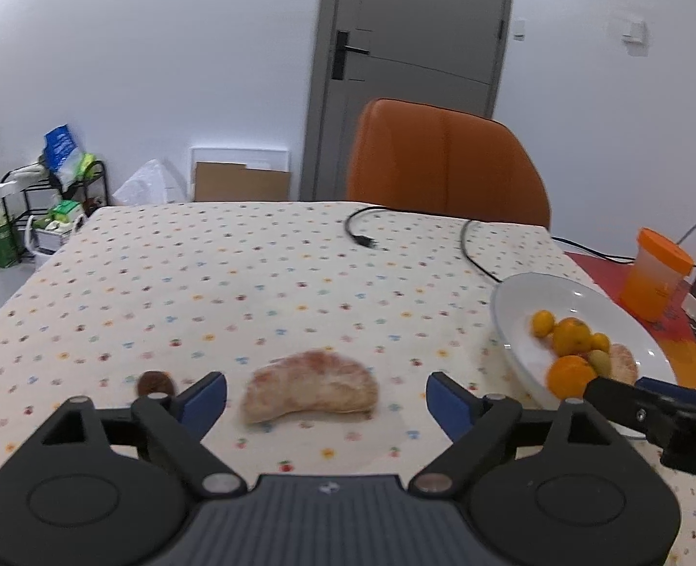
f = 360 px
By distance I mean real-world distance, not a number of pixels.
Q1. Point (x=567, y=131) from point (x=159, y=432), distance?
A1. ~1408 mm

Q2. Which one is less deep in the scene, point (x=426, y=286) or point (x=235, y=166)?
A2. point (x=426, y=286)

Q3. Distance between point (x=76, y=392) and point (x=615, y=207) please
A3. ~1242 mm

